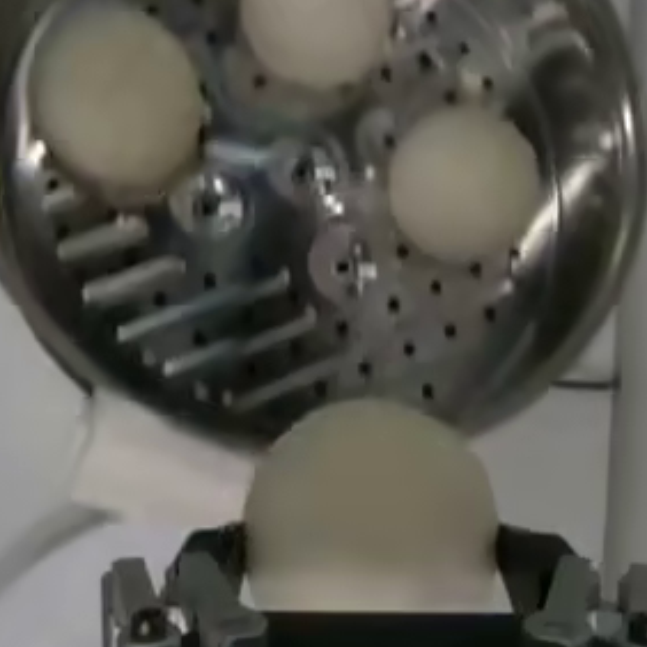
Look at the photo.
How wide is the small smooth off-white bun @ (115,92) where the fingers would close on it? Use a full sentence. Answer: The real-world width of the small smooth off-white bun @ (115,92) is close to 0.072 m.
Can you tell how far the small smooth off-white bun @ (115,92) is from the camera? Use a full sentence. Answer: The small smooth off-white bun @ (115,92) is at a depth of 0.325 m.
